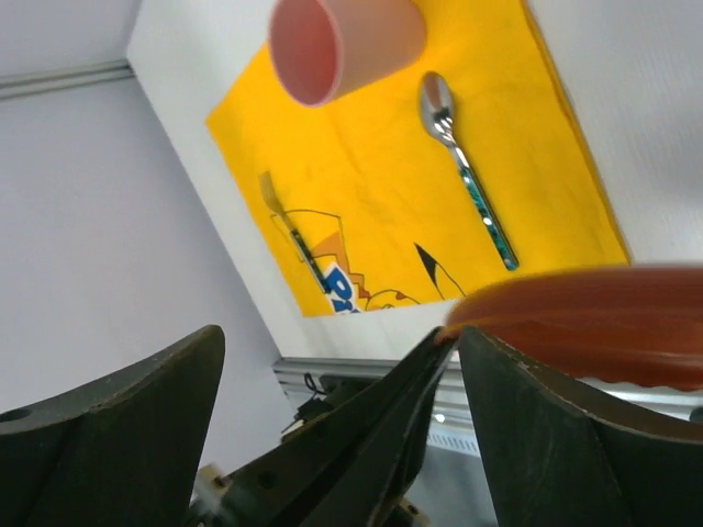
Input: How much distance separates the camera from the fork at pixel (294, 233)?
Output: 68.9 cm
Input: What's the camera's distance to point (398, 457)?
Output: 17.8 cm
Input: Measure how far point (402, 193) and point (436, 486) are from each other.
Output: 52.3 cm
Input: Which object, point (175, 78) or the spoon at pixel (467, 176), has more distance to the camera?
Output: Point (175, 78)
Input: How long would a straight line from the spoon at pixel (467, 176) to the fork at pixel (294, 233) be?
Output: 33.9 cm
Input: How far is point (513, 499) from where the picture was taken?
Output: 10.1 cm
